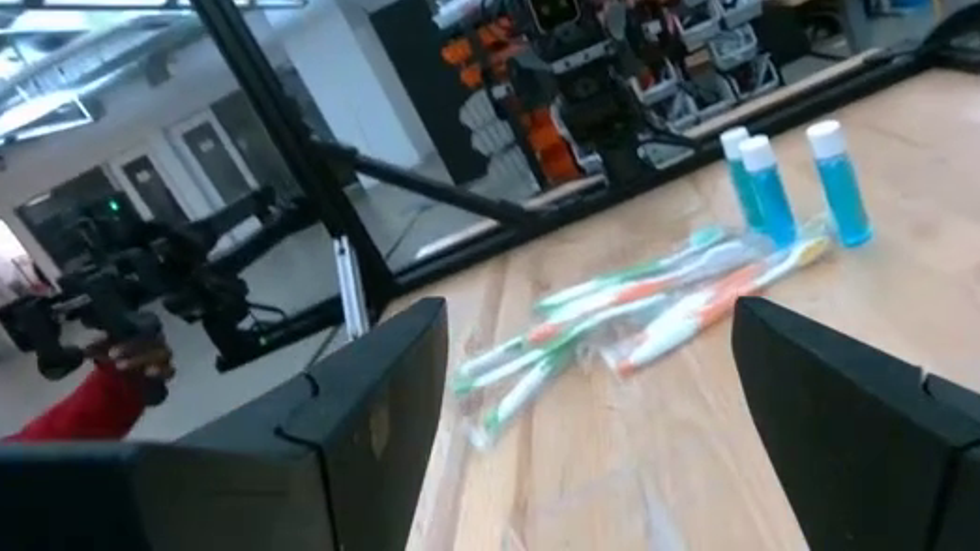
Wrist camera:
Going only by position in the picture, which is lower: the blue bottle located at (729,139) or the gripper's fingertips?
the gripper's fingertips
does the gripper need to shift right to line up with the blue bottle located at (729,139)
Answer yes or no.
yes
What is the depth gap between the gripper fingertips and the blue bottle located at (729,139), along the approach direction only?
384 mm
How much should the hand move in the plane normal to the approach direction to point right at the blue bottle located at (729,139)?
right: 149 mm; down: 58 mm
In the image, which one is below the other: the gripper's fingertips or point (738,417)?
point (738,417)
